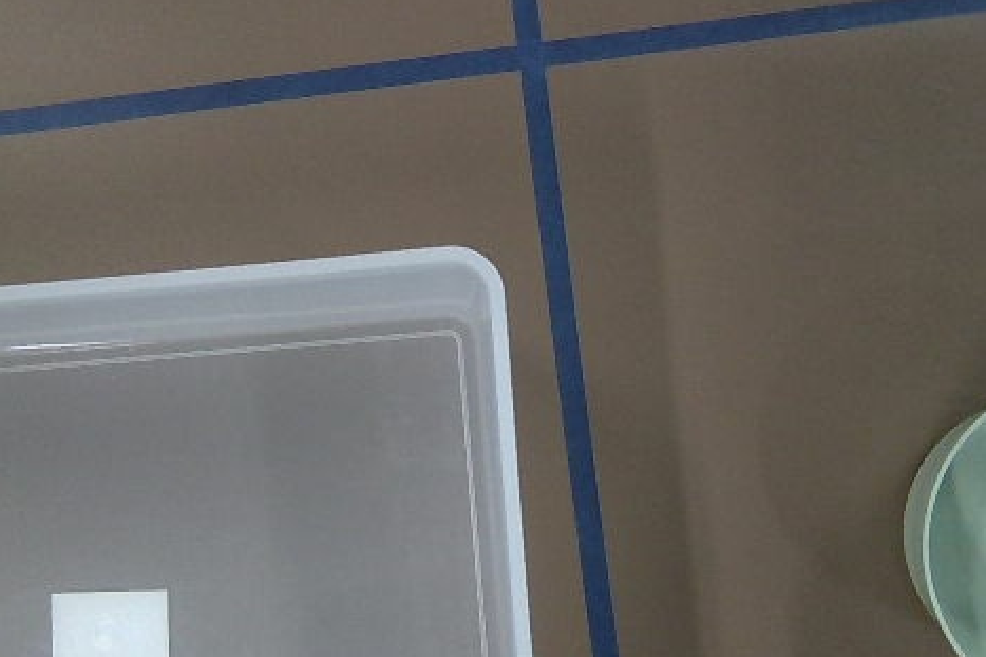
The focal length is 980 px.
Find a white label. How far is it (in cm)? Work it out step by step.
Location: (110, 639)
Opposite edges: (51, 639), (167, 637)
Apparent span = √((167 - 51)² + (639 - 637)²) = 116 px
Actual span ≈ 4.5 cm
Depth = focal length · actual span / apparent span = 980 · 4.5 / 116 = 38.0 cm
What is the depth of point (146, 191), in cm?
38.2
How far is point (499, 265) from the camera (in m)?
0.379
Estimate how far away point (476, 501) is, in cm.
37.5
